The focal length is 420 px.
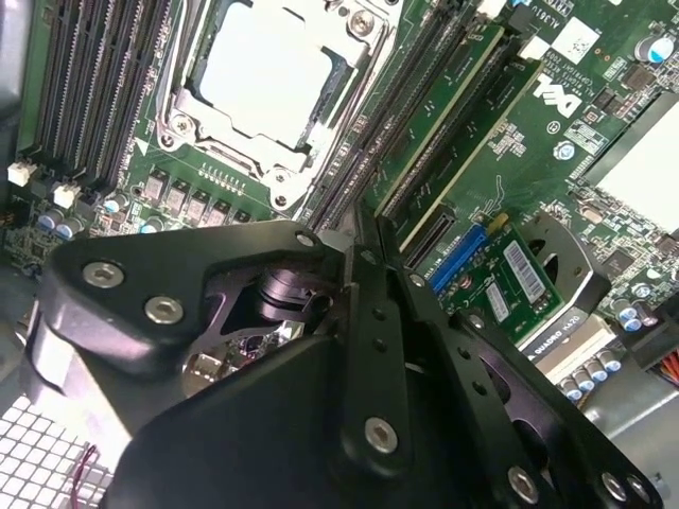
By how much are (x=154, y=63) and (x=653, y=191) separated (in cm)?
21.0

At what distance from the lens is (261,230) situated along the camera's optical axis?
10.9 cm

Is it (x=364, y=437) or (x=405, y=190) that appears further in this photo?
(x=405, y=190)

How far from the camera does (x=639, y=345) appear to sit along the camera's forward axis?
21.0 cm

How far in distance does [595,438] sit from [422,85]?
0.131 m

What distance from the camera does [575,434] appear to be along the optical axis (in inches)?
3.49

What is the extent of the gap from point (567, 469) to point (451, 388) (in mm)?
29

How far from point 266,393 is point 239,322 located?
1.64 inches

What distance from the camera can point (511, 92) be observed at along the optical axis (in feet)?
0.455

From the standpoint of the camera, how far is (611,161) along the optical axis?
0.168m

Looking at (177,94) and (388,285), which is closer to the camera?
(388,285)

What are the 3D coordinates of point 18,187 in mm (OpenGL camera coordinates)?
(-157, 32, -204)

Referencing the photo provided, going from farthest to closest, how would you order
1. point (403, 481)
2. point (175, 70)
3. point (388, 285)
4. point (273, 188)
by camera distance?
point (273, 188)
point (175, 70)
point (388, 285)
point (403, 481)

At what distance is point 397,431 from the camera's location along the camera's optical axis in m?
0.067

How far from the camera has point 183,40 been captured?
0.161 meters

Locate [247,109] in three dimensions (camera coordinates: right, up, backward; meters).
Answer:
(-0.036, 0.057, -0.169)

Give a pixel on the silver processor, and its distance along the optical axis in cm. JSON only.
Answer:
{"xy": [266, 74], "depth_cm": 16.1}

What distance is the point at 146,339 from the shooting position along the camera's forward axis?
6.5 centimetres
